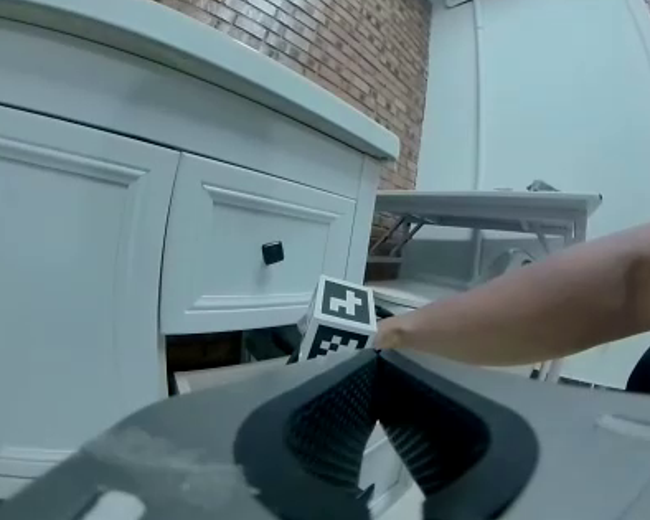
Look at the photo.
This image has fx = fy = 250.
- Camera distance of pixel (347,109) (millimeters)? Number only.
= 350
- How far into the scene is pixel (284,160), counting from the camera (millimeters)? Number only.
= 347
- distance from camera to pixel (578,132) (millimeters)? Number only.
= 660
